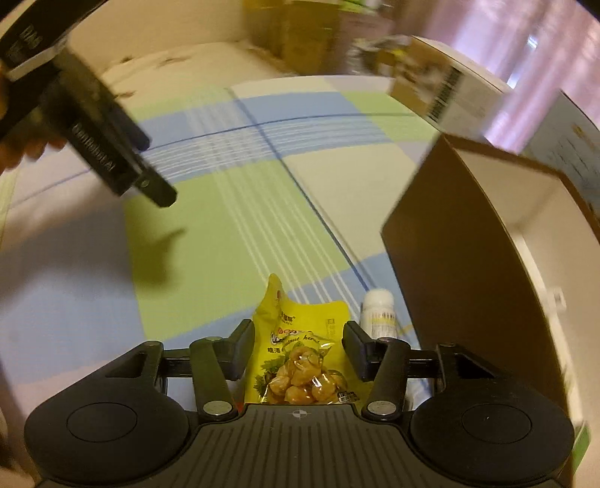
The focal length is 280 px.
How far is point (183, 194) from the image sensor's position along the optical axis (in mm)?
214

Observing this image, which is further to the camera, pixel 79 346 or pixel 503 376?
pixel 79 346

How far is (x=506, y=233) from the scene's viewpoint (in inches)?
4.40

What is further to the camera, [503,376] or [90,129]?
[90,129]

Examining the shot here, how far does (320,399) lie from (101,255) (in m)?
0.178

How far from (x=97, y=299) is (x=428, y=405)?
0.194 meters

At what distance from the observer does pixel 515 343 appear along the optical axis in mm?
107

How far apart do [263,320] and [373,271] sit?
9.7 cm

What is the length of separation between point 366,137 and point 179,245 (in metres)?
0.248

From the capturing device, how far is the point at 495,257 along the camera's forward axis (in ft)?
0.394

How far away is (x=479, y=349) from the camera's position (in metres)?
0.131

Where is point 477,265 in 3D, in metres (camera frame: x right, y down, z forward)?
(0.098, 0.003, 0.133)

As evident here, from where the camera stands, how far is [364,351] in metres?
0.099

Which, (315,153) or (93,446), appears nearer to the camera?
(93,446)

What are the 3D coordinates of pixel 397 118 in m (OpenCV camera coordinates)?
(0.145, -0.210, 0.360)

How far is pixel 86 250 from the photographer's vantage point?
169 millimetres

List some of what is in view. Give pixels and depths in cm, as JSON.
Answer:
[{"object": "white bottle", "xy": [379, 311], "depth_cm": 16.9}, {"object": "brown box", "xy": [465, 262], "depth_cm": 14.2}]

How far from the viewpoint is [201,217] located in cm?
20.5
